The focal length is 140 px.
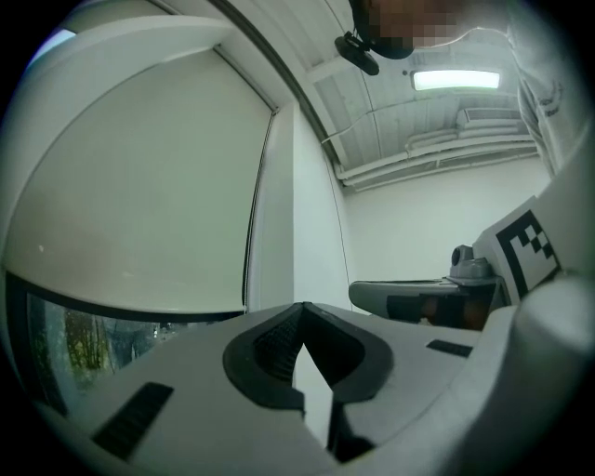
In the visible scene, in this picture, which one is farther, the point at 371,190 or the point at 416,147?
the point at 371,190

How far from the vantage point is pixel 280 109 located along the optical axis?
0.968 metres

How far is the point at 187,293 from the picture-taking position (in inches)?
12.41

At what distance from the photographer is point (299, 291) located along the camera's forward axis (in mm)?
440

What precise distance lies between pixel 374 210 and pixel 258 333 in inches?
82.94

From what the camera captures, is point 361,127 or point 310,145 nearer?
point 310,145

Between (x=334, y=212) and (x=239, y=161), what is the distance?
798 mm

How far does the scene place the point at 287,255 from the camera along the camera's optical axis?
46.6cm

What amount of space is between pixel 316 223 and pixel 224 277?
48.1cm

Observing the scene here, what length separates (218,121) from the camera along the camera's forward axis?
1.600 feet

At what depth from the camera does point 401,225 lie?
1.577 metres

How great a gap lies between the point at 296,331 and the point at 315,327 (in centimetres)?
1.6

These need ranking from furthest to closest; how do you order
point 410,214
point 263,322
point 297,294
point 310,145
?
point 410,214 → point 310,145 → point 297,294 → point 263,322

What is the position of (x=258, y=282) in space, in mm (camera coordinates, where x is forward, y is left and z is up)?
(504, 150, -172)

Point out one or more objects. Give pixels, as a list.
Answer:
- chain [254,206]
- blind [139,185]

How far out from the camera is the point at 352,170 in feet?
5.324

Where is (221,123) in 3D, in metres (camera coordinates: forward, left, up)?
(0.506, 0.364, 0.537)

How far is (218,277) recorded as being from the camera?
413mm
